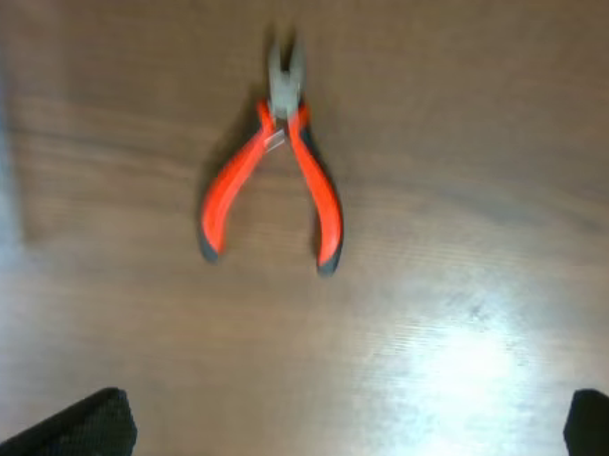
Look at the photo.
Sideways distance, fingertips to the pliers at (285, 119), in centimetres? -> 3 centimetres left.
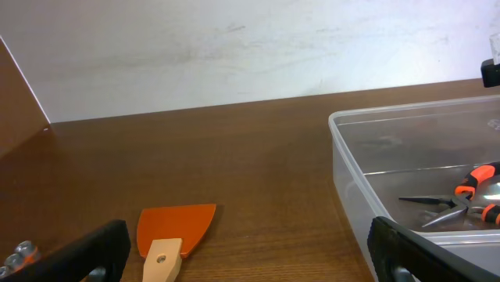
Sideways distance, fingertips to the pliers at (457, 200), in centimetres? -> 23 centimetres right.
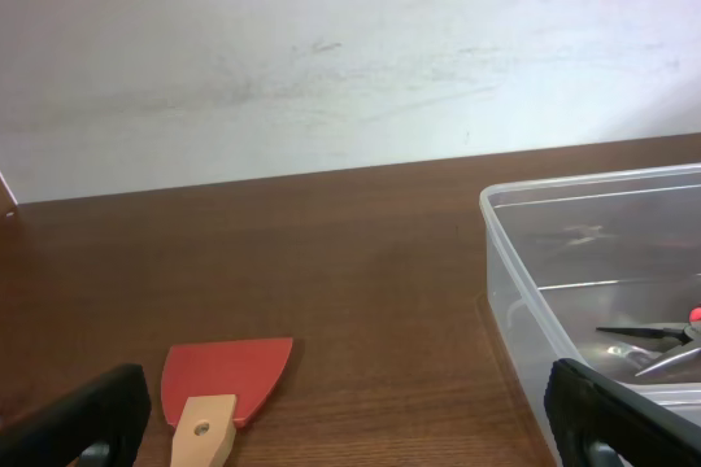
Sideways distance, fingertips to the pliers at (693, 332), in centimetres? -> 23 centimetres right.
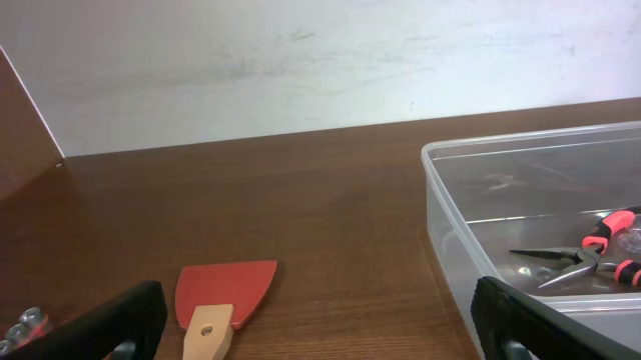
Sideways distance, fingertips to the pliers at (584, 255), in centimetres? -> 23 centimetres right.
